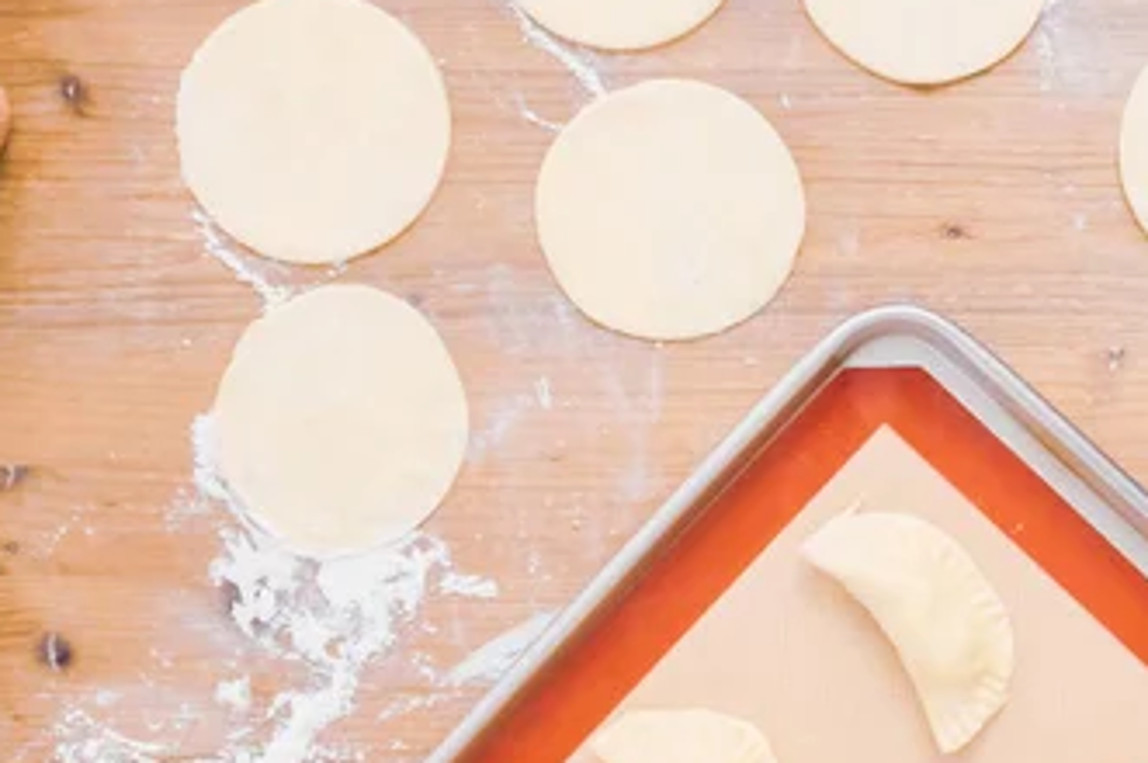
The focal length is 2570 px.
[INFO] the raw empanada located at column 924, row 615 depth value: 39.3 inches
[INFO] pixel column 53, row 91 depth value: 41.2 inches
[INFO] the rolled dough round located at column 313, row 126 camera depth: 41.1 inches
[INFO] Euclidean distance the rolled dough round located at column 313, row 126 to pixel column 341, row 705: 9.2 inches
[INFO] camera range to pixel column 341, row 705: 40.6 inches
